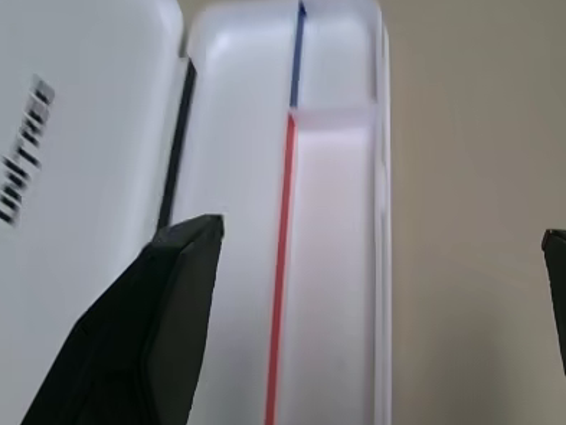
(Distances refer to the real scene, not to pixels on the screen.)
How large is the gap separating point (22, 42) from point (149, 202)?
6.9cm

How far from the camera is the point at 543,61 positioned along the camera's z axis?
22.5 centimetres

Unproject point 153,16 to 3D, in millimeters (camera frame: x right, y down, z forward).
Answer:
(-55, -85, 254)

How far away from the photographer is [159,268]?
0.317 feet

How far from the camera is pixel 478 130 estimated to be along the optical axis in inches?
8.61

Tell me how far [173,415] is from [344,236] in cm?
12.5

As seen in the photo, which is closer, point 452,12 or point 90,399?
point 90,399

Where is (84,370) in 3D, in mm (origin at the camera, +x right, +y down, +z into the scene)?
(-26, 21, 78)

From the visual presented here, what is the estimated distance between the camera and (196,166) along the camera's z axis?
0.237m

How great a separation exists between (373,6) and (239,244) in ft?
0.394

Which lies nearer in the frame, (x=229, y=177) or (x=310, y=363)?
(x=310, y=363)

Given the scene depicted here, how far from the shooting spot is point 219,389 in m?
0.193

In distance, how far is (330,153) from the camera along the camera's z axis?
225 mm

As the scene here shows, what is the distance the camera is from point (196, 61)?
260 millimetres

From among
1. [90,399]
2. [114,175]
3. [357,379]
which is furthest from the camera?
[114,175]

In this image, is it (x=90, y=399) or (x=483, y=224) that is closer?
(x=90, y=399)

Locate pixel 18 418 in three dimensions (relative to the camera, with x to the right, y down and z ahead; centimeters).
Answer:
(-7.6, 6.0, 17.2)

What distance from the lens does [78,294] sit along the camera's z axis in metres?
0.196

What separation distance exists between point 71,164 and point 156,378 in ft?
0.467

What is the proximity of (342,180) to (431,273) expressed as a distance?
0.049 m

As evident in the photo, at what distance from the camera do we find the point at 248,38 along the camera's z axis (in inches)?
10.36

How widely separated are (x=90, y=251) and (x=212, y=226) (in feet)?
0.332

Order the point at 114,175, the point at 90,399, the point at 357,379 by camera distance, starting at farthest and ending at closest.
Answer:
1. the point at 114,175
2. the point at 357,379
3. the point at 90,399
